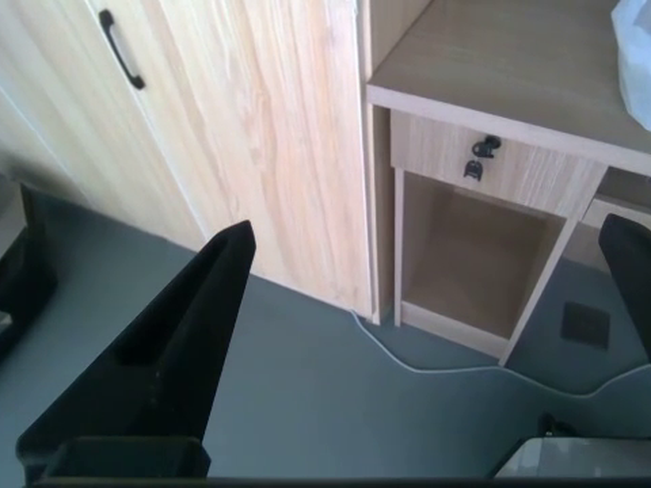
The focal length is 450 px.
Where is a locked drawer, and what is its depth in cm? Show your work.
Position in the image: (536, 176)
Edges: (391, 137), (592, 193)
Size in pixels = sqrt((592 - 391)^2 + (193 - 137)^2) = 209 px
Actual size ≈ 28.7 cm
Distance = focal length * actual size / size in pixels = 450 * 28.7 / 209 = 61.8 cm
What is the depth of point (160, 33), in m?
0.657
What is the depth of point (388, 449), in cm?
96.5
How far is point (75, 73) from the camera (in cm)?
80.2
